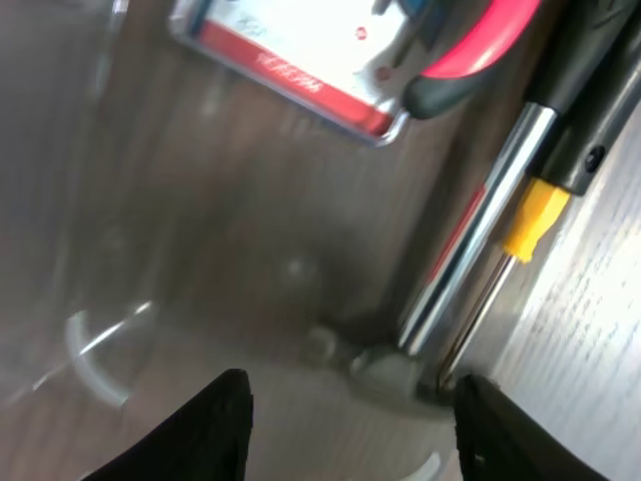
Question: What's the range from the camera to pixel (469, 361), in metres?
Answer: Depth: 0.151 m.

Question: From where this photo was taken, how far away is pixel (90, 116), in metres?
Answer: The camera is 0.161 m from pixel (90, 116).

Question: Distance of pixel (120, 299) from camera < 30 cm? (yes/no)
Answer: yes

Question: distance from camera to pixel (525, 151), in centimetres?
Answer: Looks like 11.7 cm.

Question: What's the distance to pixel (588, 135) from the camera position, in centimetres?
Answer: I'd say 11.0 cm.

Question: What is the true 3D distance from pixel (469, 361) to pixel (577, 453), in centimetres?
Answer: Somewhere around 5.3 cm.

